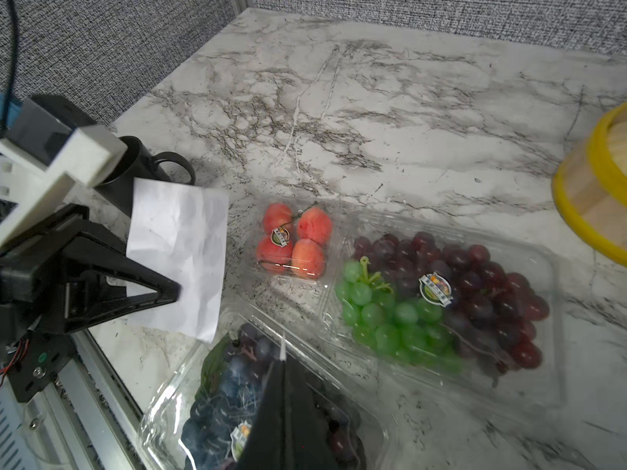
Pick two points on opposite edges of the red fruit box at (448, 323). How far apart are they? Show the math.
Physical size ≈ 16.7 cm
Edge pixels: (432, 385), (473, 231)
Size in the image = sqrt((473 - 432)^2 + (385 - 231)^2) = 159 px
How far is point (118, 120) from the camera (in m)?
0.61
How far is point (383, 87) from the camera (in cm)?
45.8
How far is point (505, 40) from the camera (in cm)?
44.9
